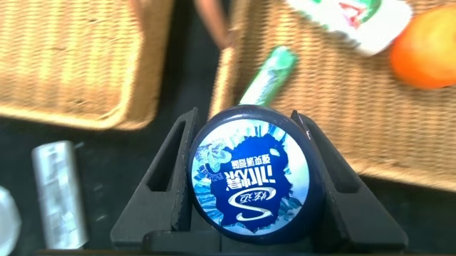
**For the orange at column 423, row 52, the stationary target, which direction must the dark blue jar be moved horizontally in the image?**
Right

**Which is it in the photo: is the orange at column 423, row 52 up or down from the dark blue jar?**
Up

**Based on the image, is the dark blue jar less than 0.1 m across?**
Yes

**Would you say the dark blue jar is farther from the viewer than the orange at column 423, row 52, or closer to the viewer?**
Closer

